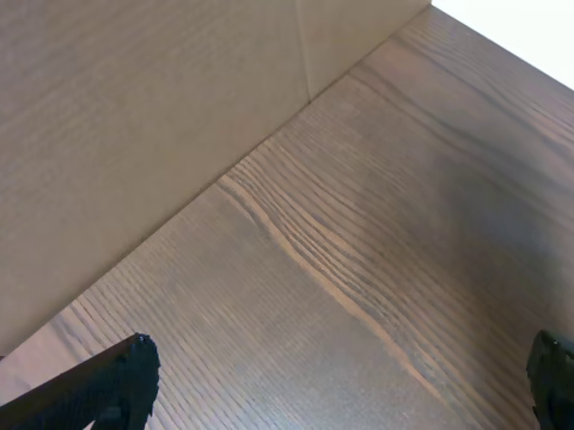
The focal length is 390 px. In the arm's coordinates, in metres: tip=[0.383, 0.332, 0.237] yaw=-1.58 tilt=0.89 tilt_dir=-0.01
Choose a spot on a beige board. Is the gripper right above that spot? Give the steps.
Beige board: at (91, 131)
Where the gripper would land: (331, 382)
Gap right in the picture ≈ -0.159 m
Gap up in the picture ≈ 0.147 m
Picture right, in the arm's axes = (cos(yaw), sin(yaw)) = (cos(-1.58), sin(-1.58)) = (-0.009, -1.000)
Picture up, in the arm's axes = (-sin(yaw), cos(yaw)) = (1.000, -0.009)
Move = gap right × picture right + gap up × picture up = -0.159 × (-0.009, -1.000) + 0.147 × (1.000, -0.009) = (0.148, 0.158) m
New position = tip + move = (0.383, 0.332) + (0.148, 0.158) = (0.531, 0.490) m
Length of the move = √(0.148² + 0.158²) = 0.216 m
Lined up (within 0.02 m)? 0.216 ≥ 0.02, so no
